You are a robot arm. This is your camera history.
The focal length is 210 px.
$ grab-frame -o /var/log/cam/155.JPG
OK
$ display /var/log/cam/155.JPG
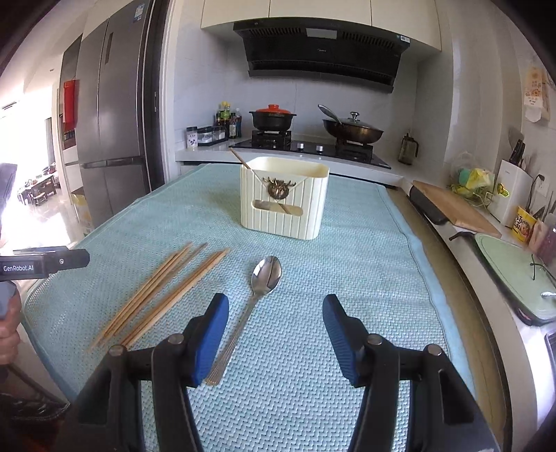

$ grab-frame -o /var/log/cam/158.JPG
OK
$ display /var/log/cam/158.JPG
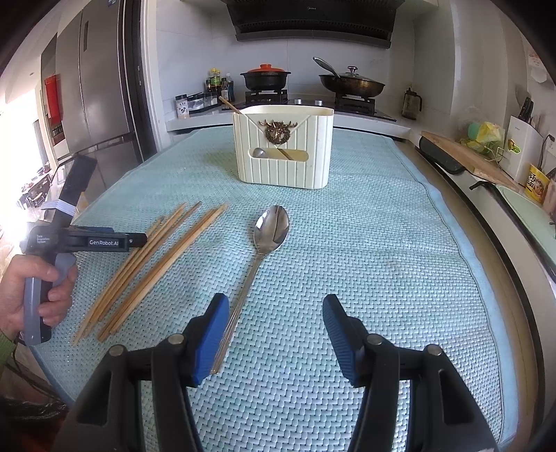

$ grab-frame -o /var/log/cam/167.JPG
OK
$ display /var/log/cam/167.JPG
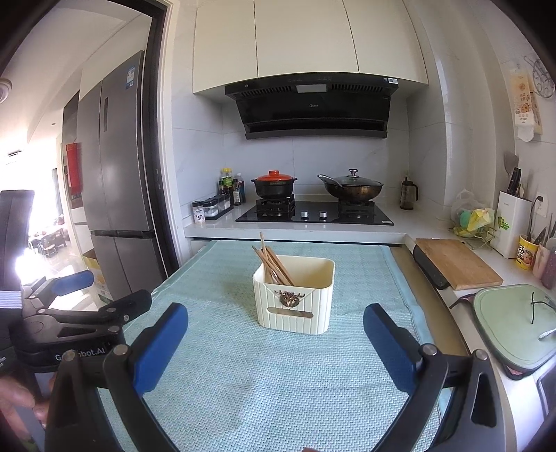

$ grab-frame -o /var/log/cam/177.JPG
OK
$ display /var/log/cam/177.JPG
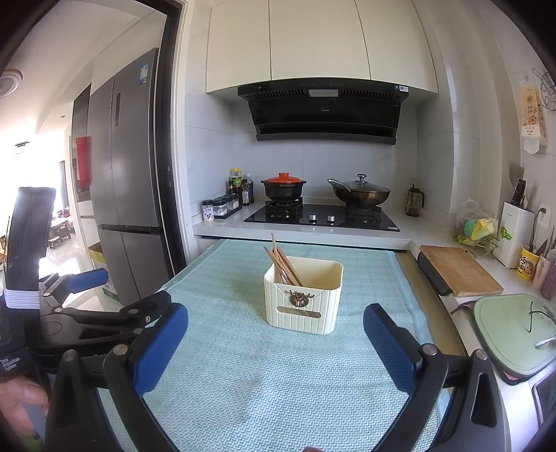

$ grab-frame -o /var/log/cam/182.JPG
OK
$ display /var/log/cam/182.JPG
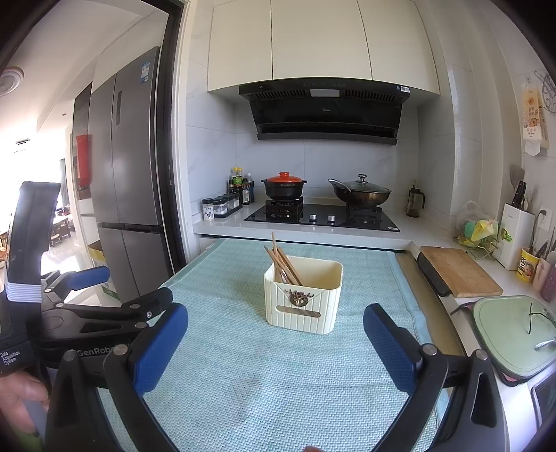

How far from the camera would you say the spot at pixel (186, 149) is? Somewhere near 88.4 cm.
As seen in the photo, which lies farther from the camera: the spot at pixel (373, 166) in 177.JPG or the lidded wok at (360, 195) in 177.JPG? The spot at pixel (373, 166) in 177.JPG is more distant.
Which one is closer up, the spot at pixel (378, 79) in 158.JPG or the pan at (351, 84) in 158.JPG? The pan at (351, 84) in 158.JPG is closest.
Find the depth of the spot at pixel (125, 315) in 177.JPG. 10.5 cm from the camera.
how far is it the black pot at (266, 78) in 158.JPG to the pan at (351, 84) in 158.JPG Around 38.6 cm, point to point.
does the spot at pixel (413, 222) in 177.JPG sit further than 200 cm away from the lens No
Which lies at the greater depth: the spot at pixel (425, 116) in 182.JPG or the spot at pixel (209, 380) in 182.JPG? The spot at pixel (425, 116) in 182.JPG, I'd say.
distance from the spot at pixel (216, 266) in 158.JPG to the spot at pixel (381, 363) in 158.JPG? Somewhere around 19.0 cm.
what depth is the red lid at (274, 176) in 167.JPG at About 108.1 cm.
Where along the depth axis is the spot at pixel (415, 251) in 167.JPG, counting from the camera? Maybe 64.1 cm.
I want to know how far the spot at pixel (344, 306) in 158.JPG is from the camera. Roughly 18.4 cm from the viewpoint.
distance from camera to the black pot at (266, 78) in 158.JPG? Around 78.1 cm.
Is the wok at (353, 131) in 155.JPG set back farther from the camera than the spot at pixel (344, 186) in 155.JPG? Yes
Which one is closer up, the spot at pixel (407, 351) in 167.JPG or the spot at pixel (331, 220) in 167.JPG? The closer one is the spot at pixel (407, 351) in 167.JPG.
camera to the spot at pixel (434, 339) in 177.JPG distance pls 35.4 cm, roughly.
